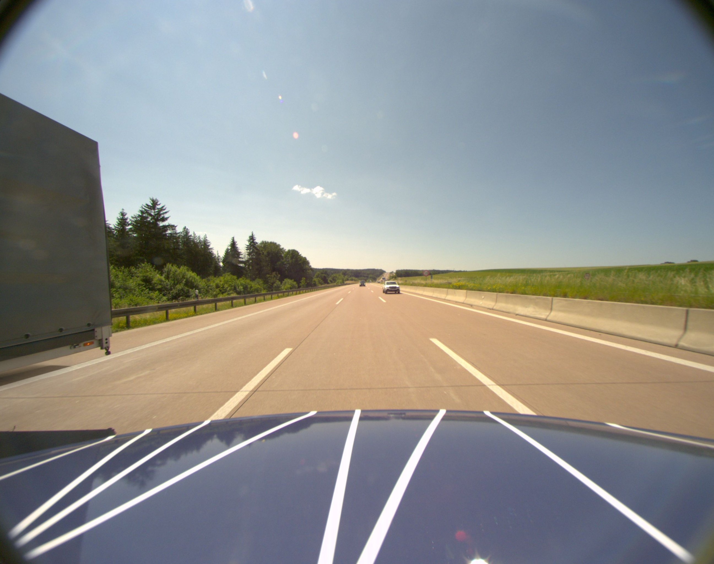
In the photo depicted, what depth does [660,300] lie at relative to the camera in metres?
6.02

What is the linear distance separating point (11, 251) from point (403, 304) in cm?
1629

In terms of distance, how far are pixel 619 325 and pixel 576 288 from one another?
258 cm

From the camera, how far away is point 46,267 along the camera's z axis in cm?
249

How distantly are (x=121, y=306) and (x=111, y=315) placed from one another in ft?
0.57

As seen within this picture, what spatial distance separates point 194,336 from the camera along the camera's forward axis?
27.1 feet

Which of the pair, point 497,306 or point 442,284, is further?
point 442,284

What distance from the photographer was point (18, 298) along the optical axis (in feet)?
7.47

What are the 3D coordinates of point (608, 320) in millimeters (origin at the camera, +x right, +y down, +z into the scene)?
(6587, 942, 6613)

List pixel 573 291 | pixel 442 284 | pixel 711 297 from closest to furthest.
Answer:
pixel 711 297
pixel 573 291
pixel 442 284

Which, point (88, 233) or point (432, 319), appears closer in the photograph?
point (88, 233)

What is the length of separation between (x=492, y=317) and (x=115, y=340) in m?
11.4

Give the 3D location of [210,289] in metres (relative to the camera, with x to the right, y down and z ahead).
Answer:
(-30.10, 0.96, 51.04)

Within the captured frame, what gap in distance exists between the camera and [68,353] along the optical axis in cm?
262

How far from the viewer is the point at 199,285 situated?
147 ft

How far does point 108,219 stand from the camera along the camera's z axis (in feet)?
10.2

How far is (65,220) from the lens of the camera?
105 inches

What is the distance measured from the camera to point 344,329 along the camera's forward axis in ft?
28.9

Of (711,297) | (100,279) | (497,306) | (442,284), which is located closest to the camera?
(100,279)

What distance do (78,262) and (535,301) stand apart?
465 inches

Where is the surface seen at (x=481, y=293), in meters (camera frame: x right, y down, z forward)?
(6.95, 0.46, 14.17)

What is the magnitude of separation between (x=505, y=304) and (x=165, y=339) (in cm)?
1334

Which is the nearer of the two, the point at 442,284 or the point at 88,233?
the point at 88,233
